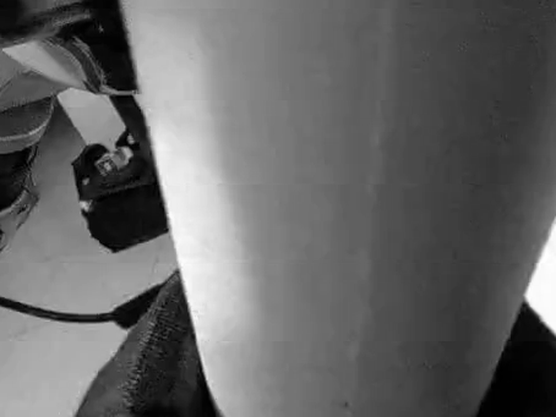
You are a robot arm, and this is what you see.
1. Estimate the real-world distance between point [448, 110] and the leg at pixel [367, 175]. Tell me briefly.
~9 millimeters
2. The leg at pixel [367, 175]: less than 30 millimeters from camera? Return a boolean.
False
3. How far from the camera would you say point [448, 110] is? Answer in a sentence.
I'd say 39 millimeters.
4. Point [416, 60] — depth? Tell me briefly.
Maybe 37 millimeters.
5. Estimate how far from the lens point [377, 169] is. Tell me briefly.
Somewhere near 42 millimeters.
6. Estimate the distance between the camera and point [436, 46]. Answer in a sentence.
I'd estimate 37 millimeters.
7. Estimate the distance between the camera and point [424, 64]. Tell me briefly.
37 millimeters from the camera.
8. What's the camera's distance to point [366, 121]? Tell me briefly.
Roughly 40 millimeters from the viewpoint.
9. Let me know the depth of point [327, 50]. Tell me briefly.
38 millimeters or so.
